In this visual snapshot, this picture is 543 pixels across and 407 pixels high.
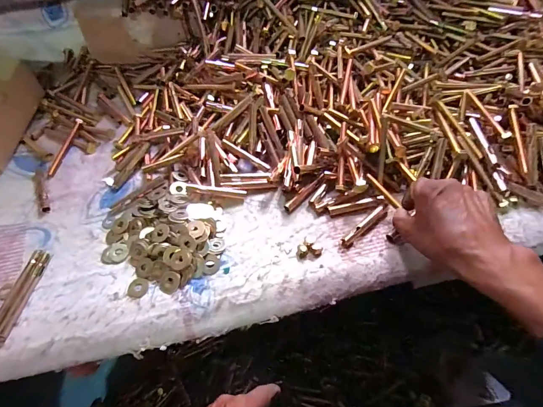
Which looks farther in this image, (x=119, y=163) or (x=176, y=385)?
(x=176, y=385)

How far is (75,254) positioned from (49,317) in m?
0.084

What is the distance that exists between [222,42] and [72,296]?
481 millimetres

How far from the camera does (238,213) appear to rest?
18.47 inches

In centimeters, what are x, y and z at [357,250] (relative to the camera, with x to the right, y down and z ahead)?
(10.6, 5.9, 42.4)

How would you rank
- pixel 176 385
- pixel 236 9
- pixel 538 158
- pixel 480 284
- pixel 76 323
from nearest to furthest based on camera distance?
pixel 480 284, pixel 76 323, pixel 538 158, pixel 236 9, pixel 176 385

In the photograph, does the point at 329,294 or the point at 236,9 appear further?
the point at 236,9

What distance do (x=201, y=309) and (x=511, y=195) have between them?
427 mm

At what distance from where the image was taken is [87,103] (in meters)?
0.602

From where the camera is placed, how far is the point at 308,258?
422 mm

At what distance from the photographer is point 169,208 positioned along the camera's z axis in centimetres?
44.8

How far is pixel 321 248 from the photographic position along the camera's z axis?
42.8 cm

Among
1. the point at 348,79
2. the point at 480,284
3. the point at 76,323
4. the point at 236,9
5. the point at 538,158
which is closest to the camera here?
the point at 480,284

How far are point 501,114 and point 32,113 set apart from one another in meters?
0.734

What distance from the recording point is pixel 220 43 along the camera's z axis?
23.97 inches

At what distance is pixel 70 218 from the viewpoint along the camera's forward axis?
0.463 meters

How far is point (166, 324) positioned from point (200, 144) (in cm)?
27.1

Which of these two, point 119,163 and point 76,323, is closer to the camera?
point 76,323

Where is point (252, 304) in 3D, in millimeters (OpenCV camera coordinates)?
(-23, 118, 391)

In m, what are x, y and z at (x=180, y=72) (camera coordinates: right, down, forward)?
(-0.166, -0.238, 0.605)

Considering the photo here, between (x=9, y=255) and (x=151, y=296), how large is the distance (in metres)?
0.204

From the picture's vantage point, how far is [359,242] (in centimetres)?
43.2

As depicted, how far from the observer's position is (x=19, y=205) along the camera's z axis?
468 millimetres
